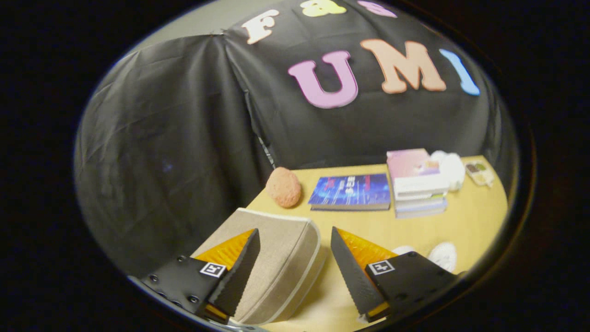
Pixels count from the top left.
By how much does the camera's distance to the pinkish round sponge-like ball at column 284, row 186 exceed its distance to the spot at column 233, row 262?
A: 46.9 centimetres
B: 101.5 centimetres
A
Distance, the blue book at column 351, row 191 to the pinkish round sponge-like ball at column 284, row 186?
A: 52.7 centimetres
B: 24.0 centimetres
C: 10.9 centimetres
B
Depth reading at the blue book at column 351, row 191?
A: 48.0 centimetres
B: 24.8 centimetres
A
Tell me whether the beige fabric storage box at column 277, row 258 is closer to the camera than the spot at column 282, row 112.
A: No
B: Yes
B
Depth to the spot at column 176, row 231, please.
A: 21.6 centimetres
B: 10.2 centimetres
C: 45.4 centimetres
C
